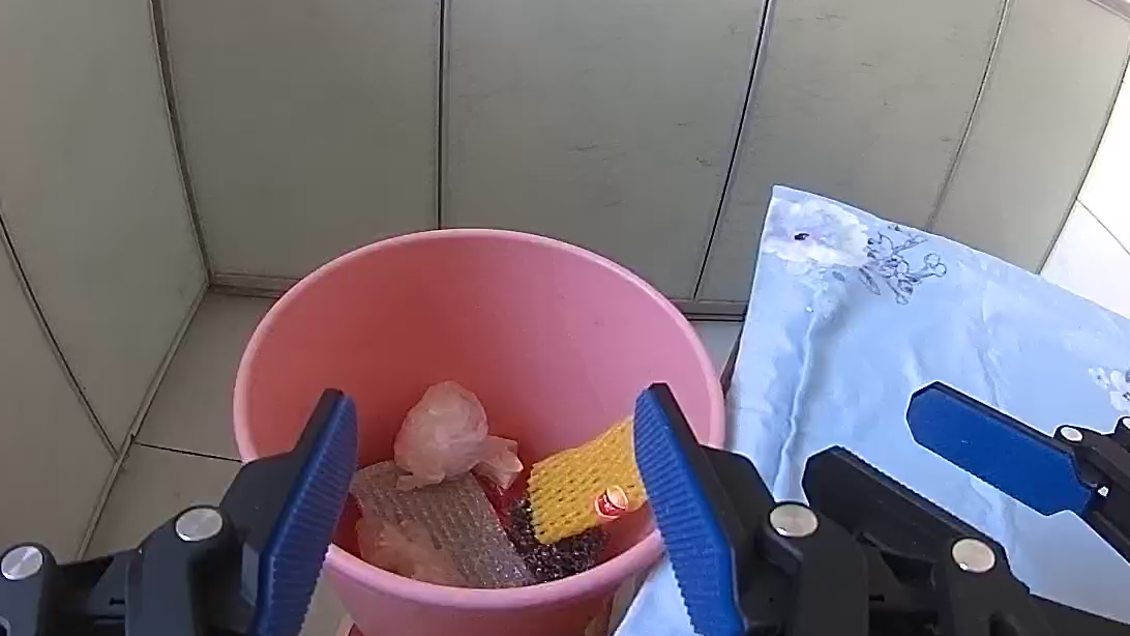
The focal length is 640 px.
Is the pink plastic bag seen at (444, 432) too wide for a 130 mm grip? Return a boolean.
=> False
What displacement of the pink bin seen at (554, 334), in camera-frame left/right, up/down and forward/back, would make it coincide with the pink plastic bag seen at (444, 432)? (in mm) A rough figure will do.
=> 68 mm left, 62 mm down, 4 mm back.
